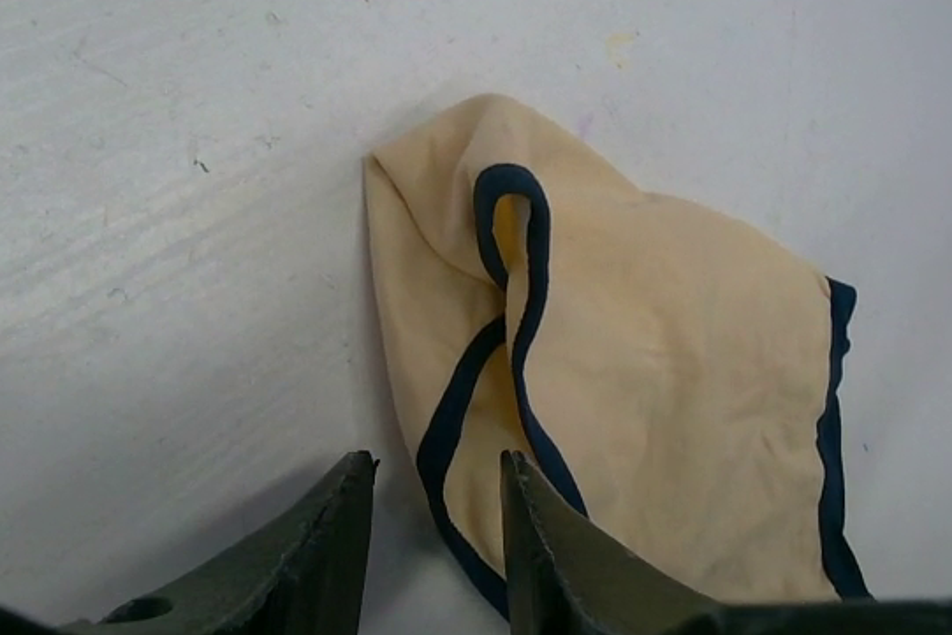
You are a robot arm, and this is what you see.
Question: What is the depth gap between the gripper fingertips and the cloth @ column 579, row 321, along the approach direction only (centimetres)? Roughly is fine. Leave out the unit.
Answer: 6

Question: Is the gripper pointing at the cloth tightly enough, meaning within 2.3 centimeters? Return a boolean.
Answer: False

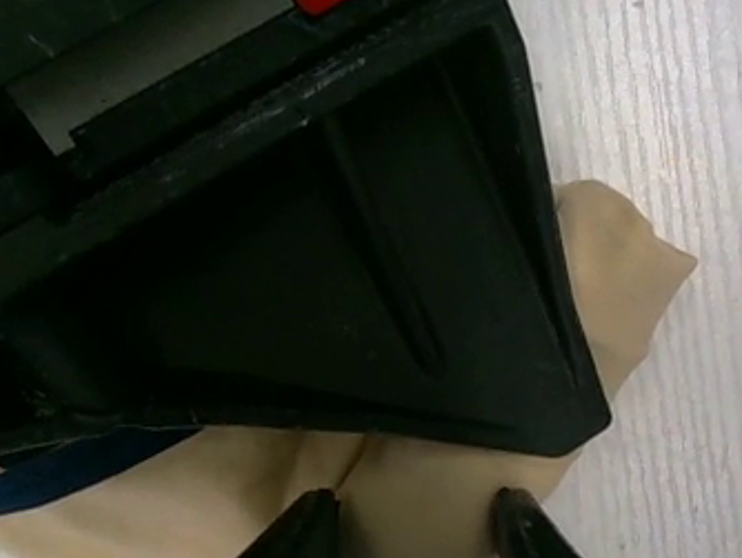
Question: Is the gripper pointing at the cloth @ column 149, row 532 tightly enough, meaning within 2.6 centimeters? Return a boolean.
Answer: False

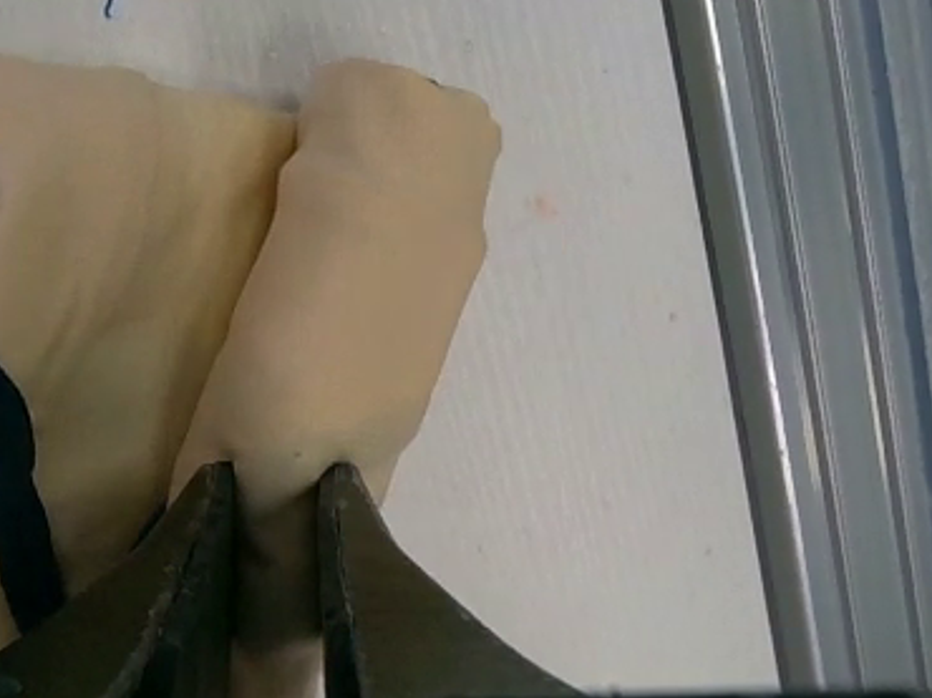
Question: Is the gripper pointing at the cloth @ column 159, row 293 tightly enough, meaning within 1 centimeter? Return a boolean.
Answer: False

